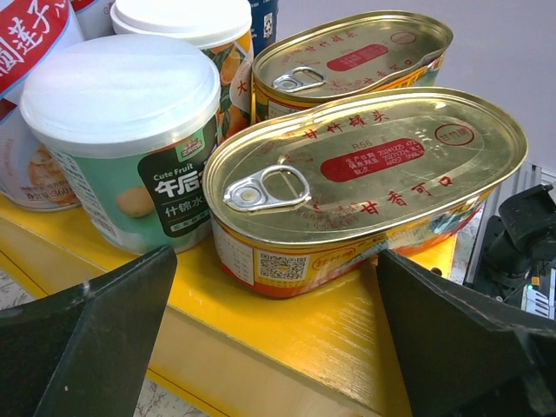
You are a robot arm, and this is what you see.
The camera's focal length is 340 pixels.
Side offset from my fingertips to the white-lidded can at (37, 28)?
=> left by 8.3 cm
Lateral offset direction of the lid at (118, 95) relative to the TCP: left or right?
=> left
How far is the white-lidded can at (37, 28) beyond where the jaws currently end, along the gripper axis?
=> 4.6 cm
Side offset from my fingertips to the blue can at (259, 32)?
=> left by 0.9 cm
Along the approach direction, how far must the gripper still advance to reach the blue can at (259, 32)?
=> 14.5 cm
